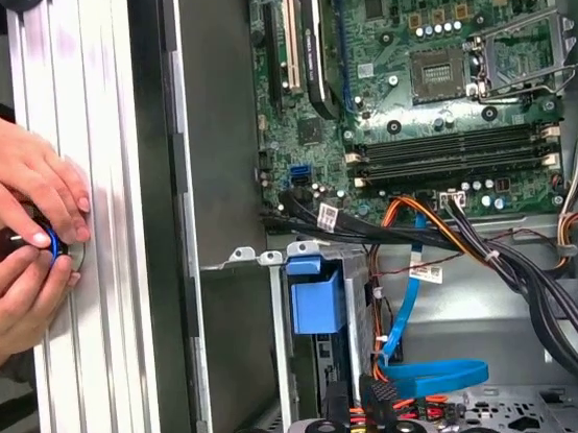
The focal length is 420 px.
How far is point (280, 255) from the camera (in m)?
0.217
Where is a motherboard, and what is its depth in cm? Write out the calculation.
Position in the image: (415, 91)
Opposite edges: (257, 104), (560, 104)
Apparent span = 560 - 257 = 303 px
True span ~ 25.0 cm
Depth = focal length * true span / apparent span = 420 * 25.0 / 303 = 34.7 cm
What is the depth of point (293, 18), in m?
0.350
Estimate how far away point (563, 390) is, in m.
0.329
